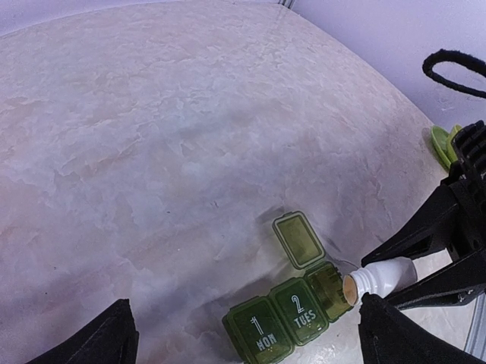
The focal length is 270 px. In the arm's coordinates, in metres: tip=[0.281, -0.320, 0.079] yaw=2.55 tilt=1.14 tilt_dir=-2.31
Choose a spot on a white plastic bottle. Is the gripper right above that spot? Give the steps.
White plastic bottle: pixel (383, 277)
Going straight down, the gripper lands at: (211, 331)
Error right in the picture ~ 0.095 m
Error up in the picture ~ 0.023 m
Picture right, in the arm's axes = (cos(yaw), sin(yaw)) = (cos(2.55), sin(2.55)) = (-0.830, 0.558)
Picture up, in the arm's axes = (-sin(yaw), cos(yaw)) = (-0.558, -0.830)
Move = error right * picture right + error up * picture up = 0.095 * (-0.830, 0.558) + 0.023 * (-0.558, -0.830) = (-0.092, 0.034) m
Target = tip + move = (0.281, -0.320) + (-0.092, 0.034) = (0.189, -0.286) m
Length of the move = sqrt((-0.092)**2 + 0.034**2) = 0.098 m
Lined up (within 0.02 m)? 0.098 >= 0.02, so no
